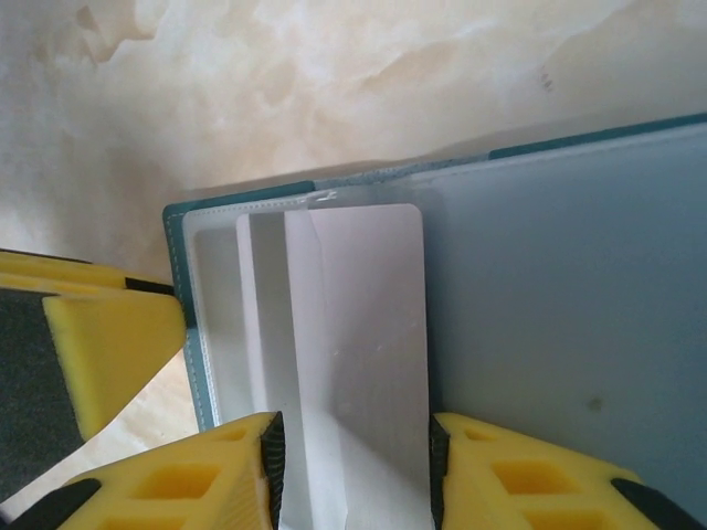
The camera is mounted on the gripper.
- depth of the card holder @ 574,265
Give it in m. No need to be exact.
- 0.08 m
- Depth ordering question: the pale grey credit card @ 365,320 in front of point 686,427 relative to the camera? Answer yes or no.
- no
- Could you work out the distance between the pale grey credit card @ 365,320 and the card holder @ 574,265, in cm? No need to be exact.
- 4 cm
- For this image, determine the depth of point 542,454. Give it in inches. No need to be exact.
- 3 in
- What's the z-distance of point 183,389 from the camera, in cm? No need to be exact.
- 16 cm
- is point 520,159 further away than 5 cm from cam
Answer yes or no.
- yes
